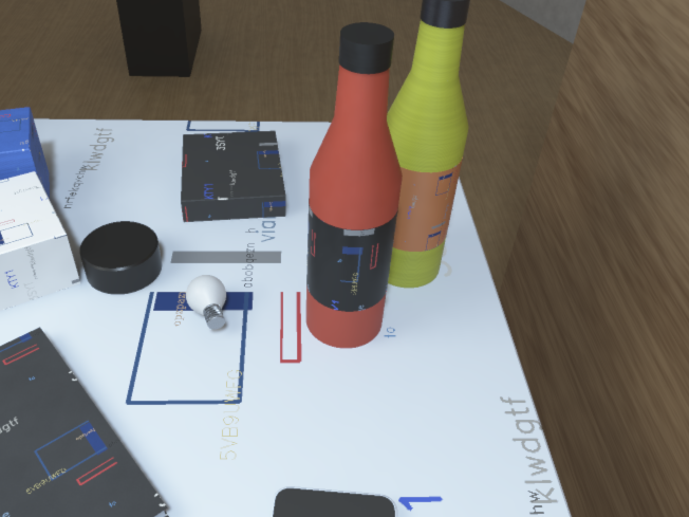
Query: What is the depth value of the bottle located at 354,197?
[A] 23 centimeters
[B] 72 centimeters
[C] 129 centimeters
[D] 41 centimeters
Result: D
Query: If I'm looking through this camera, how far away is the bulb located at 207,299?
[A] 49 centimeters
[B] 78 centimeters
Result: A
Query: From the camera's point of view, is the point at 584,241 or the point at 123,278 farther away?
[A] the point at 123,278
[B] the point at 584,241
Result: B
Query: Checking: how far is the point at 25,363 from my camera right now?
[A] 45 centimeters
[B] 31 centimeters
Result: A
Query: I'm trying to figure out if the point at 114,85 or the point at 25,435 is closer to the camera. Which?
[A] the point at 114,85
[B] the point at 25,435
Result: B
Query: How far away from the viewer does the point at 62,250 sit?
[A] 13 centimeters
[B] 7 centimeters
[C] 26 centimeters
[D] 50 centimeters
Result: D
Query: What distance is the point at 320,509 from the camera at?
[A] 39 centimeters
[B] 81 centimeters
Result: A
